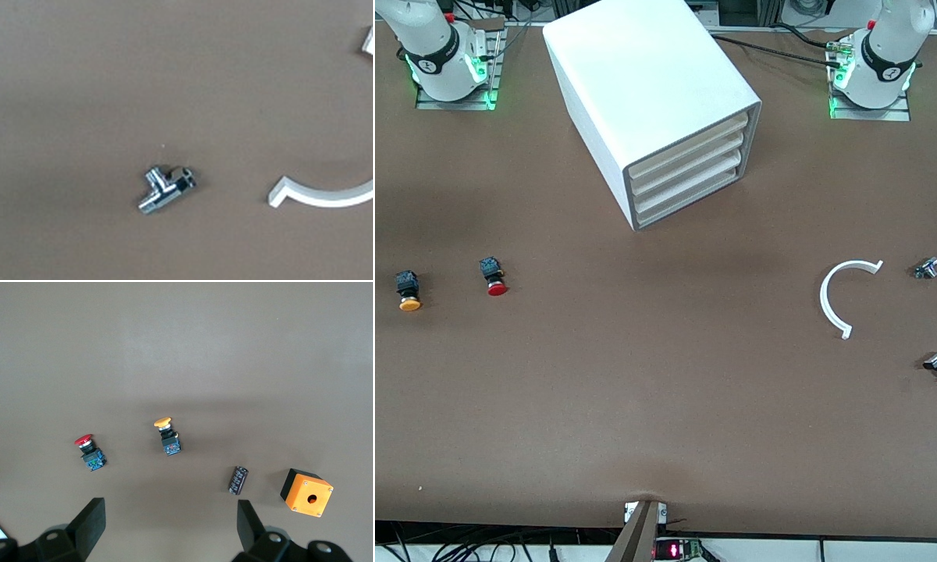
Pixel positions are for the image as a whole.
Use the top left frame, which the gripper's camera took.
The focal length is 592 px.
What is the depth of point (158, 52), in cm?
55.5
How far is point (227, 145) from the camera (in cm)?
56.6
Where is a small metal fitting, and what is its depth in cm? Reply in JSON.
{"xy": [164, 188], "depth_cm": 55.8}
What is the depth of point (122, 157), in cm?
57.1
